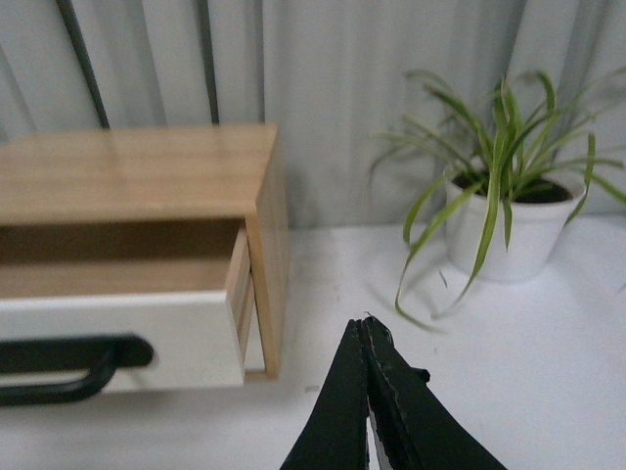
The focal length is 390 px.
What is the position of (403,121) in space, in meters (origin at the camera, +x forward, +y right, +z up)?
(0.583, 0.135, 0.177)

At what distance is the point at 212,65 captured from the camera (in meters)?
0.533

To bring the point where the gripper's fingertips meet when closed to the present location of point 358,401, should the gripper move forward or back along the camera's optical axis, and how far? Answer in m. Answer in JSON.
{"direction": "back", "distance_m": 0.030}

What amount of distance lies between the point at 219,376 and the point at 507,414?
0.285 m

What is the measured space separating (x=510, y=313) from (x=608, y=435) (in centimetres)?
16.3

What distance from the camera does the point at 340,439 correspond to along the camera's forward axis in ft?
0.205

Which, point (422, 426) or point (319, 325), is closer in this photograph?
point (422, 426)

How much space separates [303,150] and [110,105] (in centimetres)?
28.1

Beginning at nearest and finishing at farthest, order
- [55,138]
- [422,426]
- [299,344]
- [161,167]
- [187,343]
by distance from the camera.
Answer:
1. [422,426]
2. [187,343]
3. [161,167]
4. [299,344]
5. [55,138]

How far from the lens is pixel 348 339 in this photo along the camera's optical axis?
8.9 centimetres

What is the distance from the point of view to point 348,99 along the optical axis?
1.852ft

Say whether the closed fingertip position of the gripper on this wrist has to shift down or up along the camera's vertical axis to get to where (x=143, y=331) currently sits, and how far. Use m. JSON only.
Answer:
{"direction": "down", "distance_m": 0.032}

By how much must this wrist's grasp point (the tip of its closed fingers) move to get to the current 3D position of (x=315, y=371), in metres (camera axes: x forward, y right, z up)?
(0.320, -0.006, -0.120)

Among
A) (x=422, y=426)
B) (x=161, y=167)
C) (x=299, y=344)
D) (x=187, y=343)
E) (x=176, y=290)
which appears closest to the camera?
(x=422, y=426)

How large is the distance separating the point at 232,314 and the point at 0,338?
0.140 meters

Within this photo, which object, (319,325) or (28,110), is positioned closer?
(319,325)

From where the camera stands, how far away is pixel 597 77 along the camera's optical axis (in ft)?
1.748

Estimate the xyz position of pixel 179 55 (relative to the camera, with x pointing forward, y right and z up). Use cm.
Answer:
(50.4, -17.5, 24.0)

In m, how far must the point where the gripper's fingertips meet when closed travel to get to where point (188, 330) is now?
0.160

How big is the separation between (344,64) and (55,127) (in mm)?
422

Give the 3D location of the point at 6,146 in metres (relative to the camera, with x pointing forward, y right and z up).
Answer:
(0.478, -0.380, 0.116)

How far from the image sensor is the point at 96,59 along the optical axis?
50.5cm

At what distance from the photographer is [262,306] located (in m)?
0.356

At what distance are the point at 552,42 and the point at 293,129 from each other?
36.6cm

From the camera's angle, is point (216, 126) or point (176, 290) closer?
point (176, 290)

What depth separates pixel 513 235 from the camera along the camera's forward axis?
48.9 cm

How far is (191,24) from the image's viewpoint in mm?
489
